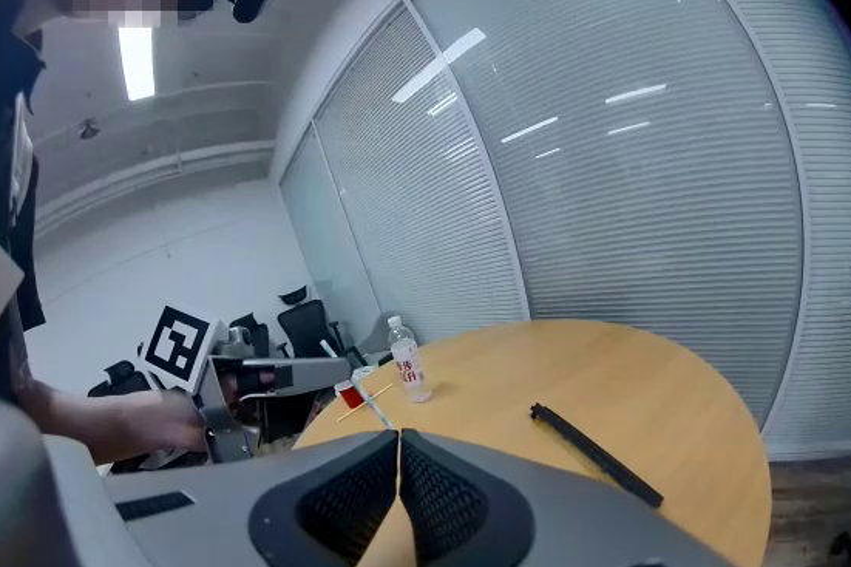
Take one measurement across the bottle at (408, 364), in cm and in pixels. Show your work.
Physical size ≈ 22.0 cm
Opposite edges: (395, 317), (419, 401)
Size in the image = √((419 − 395)² + (401 − 317)²) = 87 px
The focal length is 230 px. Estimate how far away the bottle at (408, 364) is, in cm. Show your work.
Depth = focal length × physical size ÷ size in the image = 230 × 22.0 ÷ 87 = 58.2 cm
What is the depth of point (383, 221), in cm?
135.1
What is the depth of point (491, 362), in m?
0.642
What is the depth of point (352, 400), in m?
0.642
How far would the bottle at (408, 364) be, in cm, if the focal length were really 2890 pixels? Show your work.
Depth = focal length × physical size ÷ size in the image = 2890 × 22.0 ÷ 87 = 730.8 cm
